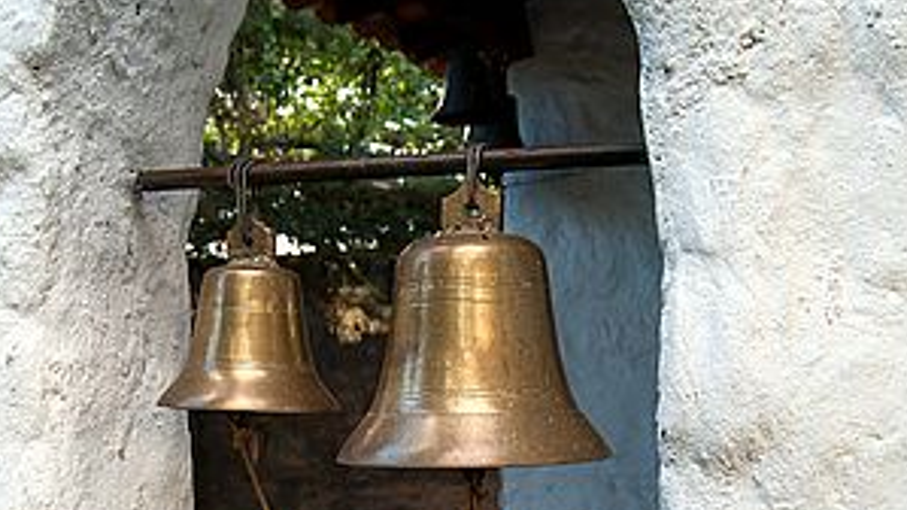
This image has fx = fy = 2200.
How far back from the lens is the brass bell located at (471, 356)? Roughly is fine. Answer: The estimated depth of the brass bell located at (471, 356) from the camera is 242 centimeters.
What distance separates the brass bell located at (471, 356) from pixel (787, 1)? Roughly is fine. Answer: The distance separating the brass bell located at (471, 356) and pixel (787, 1) is roughly 52 centimeters.
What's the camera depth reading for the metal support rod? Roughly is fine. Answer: The picture puts the metal support rod at a depth of 244 centimeters.
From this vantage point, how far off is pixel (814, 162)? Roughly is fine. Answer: The depth at pixel (814, 162) is 215 centimeters.
